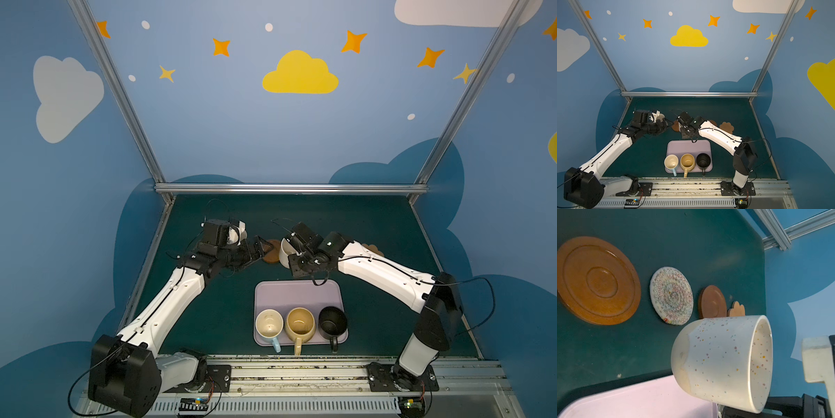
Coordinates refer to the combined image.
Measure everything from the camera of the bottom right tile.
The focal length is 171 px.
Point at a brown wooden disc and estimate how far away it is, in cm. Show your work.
Location: (596, 280)
Edges: (561, 298), (631, 263)
Span in the image = √((631 − 561)² + (298 − 263)²) = 78 px
True span ≈ 10.3 cm
Depth = focal length × true span / span in the image = 171 × 10.3 / 78 = 22.6 cm
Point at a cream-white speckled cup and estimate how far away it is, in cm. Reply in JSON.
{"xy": [722, 365], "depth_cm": 14.8}
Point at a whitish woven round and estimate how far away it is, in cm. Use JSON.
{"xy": [670, 298], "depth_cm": 32.2}
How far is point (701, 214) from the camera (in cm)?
40.6
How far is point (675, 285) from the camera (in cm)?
33.0
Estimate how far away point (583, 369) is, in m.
0.22
